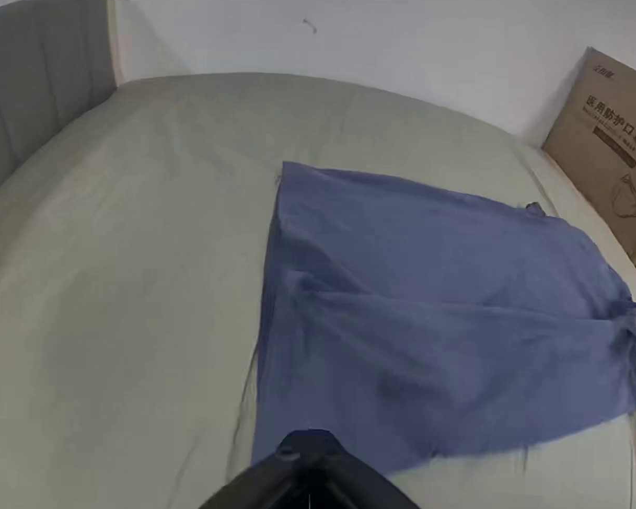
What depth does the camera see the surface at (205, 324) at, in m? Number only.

0.222

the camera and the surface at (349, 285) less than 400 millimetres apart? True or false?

true

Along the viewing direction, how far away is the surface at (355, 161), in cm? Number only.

44.1

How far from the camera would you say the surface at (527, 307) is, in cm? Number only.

29.5

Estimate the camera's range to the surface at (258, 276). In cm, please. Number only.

26.3

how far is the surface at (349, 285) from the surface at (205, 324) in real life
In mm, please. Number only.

132

